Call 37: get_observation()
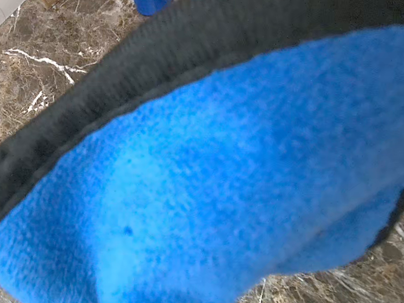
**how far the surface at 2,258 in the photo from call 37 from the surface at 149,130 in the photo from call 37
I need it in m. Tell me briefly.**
Straight line: 0.05 meters.

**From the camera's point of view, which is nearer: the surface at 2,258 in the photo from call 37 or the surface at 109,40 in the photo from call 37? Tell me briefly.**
That's the surface at 2,258 in the photo from call 37.

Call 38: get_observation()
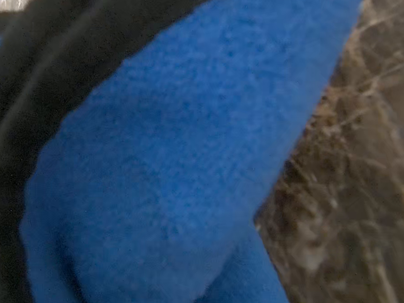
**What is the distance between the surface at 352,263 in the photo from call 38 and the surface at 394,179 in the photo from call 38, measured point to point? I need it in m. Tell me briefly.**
I'd say 0.03 meters.

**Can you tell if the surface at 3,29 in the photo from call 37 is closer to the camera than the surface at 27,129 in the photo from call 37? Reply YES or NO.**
NO

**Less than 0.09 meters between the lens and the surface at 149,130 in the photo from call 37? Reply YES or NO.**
YES

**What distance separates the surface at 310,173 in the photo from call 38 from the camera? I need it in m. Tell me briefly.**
Around 0.11 meters.

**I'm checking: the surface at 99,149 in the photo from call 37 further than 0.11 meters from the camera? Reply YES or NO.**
NO

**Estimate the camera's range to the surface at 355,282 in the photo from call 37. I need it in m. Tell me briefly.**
That's 0.33 meters.

